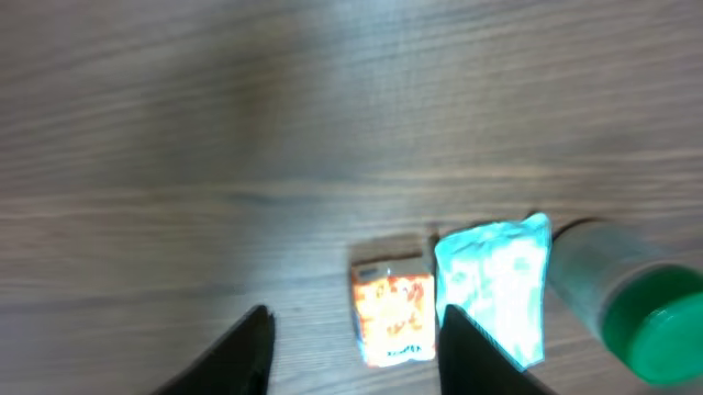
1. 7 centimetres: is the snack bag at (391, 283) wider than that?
no
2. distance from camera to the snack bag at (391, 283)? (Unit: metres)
0.226 metres from the camera.
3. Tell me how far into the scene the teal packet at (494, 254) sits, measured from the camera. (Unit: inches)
9.2 inches, roughly.
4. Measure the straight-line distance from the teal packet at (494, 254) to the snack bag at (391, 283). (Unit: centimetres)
It comes to 7.1 centimetres.
